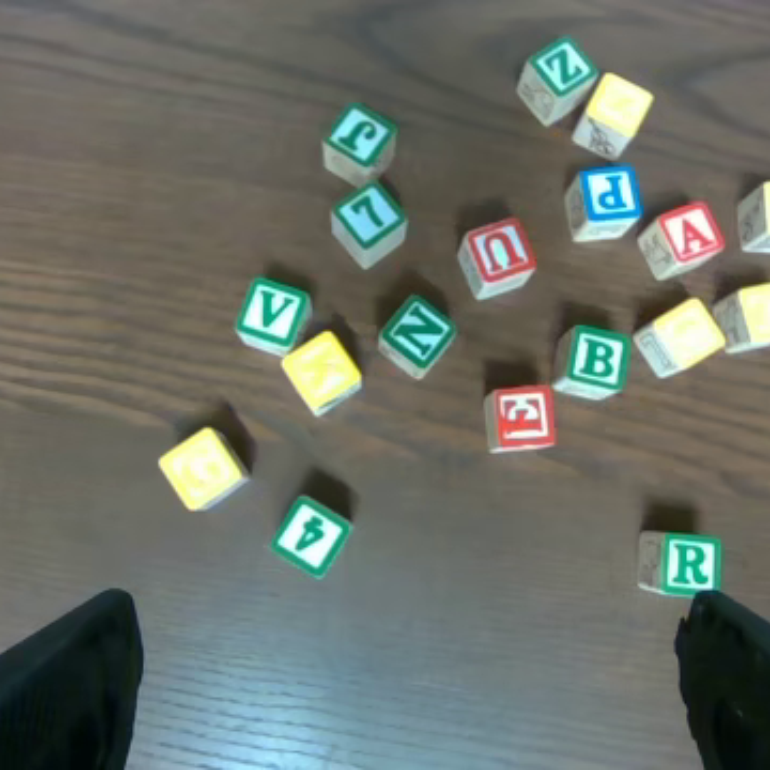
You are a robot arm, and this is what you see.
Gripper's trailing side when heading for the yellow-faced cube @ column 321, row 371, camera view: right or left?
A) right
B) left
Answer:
A
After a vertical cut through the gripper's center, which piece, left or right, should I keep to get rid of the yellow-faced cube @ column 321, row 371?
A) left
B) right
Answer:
B
